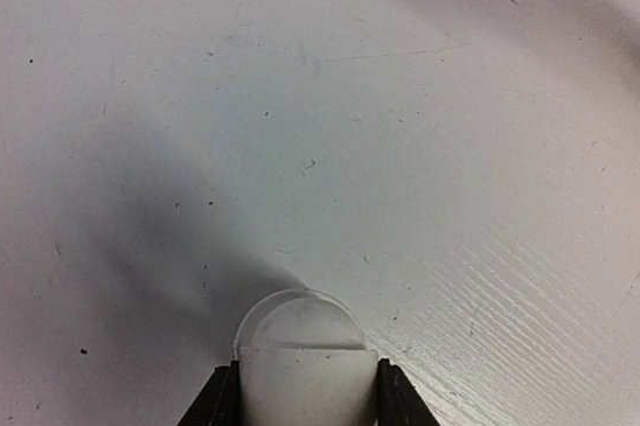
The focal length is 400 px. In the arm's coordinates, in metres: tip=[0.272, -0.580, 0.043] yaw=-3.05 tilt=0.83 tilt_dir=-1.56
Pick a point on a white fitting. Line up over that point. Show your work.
White fitting: pixel (299, 333)
Where the gripper would land: (313, 380)
Gap right in the picture ~ -0.005 m
Gap up in the picture ~ 0.013 m
Picture right, in the arm's axes = (cos(yaw), sin(yaw)) = (cos(-3.05), sin(-3.05)) = (-0.996, -0.091)
Picture up, in the arm's axes = (-sin(yaw), cos(yaw)) = (0.091, -0.996)
Move = gap right * picture right + gap up * picture up = -0.005 * (-0.996, -0.091) + 0.013 * (0.091, -0.996) = (0.006, -0.012) m
New position = tip + move = (0.272, -0.580) + (0.006, -0.012) = (0.278, -0.592) m
Distance to move = sqrt(0.006**2 + (-0.012)**2) = 0.013 m
Lined up before the move (within 0.02 m)? 0.013 < 0.02, so yes
